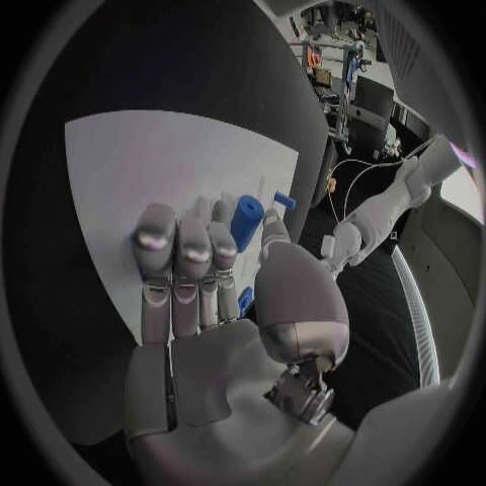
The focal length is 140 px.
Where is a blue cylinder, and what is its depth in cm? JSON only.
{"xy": [248, 213], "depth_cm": 15.3}
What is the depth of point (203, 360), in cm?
6.2
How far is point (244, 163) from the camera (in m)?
0.16
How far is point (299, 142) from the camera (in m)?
0.27
